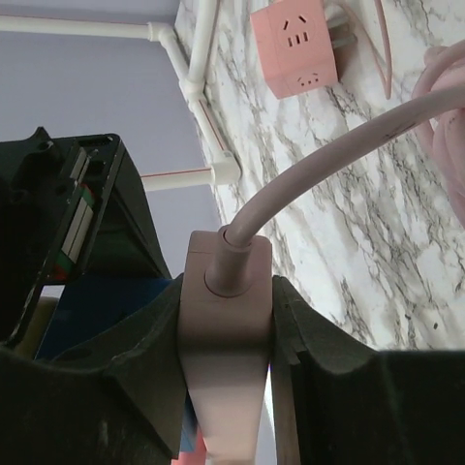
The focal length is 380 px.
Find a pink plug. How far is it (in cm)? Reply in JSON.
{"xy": [292, 33], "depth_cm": 30.1}
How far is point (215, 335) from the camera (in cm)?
10.7
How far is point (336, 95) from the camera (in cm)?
35.6
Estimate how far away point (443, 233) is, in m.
0.279
